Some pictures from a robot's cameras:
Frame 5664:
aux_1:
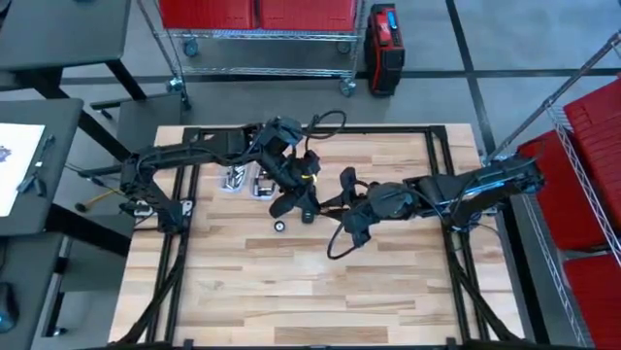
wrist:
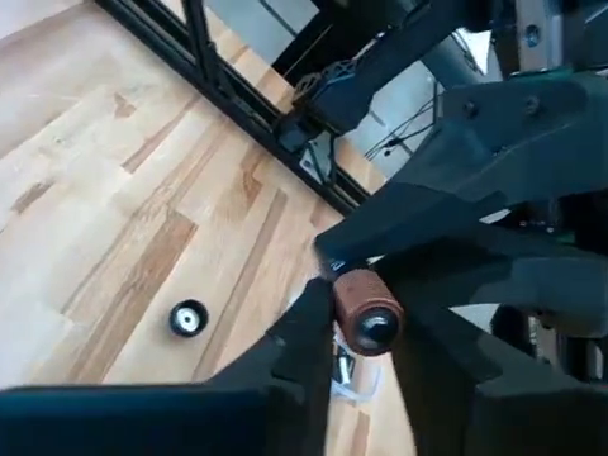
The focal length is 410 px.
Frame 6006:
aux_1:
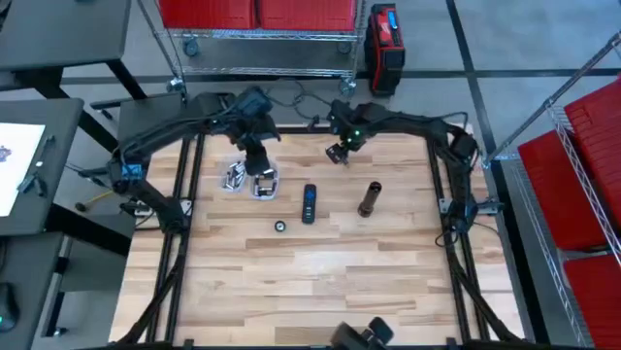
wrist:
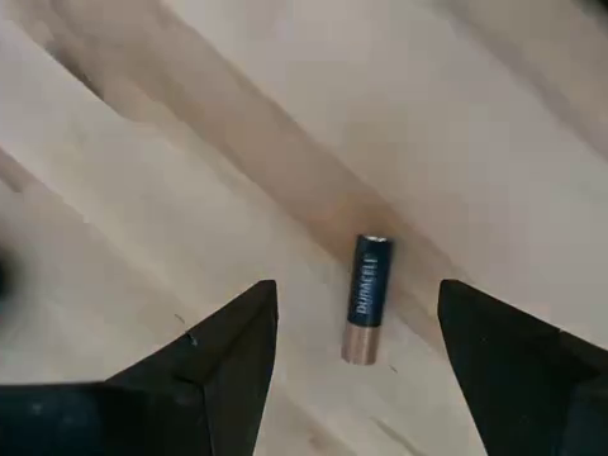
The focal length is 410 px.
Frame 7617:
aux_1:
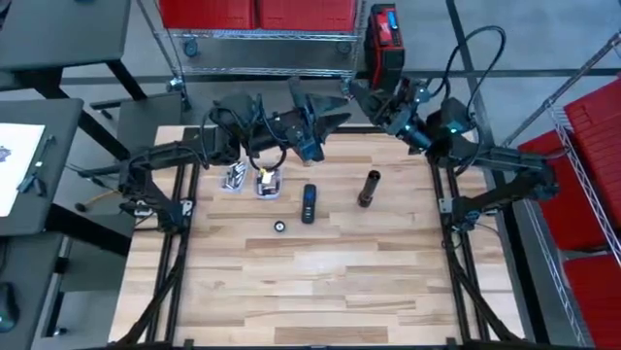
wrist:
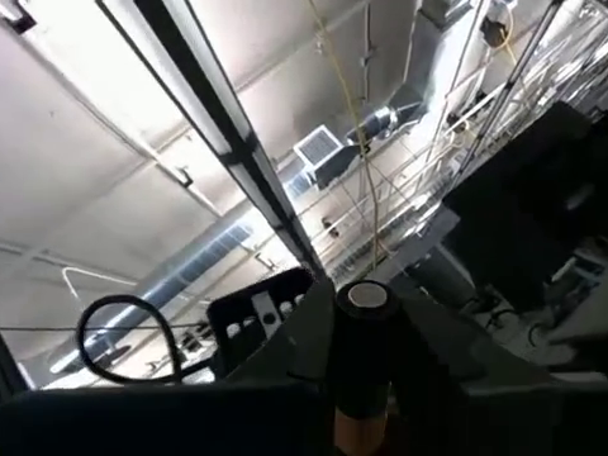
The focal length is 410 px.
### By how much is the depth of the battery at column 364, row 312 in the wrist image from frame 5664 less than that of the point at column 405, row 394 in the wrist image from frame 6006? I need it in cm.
8.0 cm

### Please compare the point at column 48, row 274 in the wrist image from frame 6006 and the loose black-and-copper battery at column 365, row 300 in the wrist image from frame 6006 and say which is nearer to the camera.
the loose black-and-copper battery at column 365, row 300 in the wrist image from frame 6006

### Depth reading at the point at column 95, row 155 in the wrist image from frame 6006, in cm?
16.8 cm

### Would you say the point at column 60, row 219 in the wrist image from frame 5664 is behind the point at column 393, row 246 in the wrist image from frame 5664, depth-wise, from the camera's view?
yes

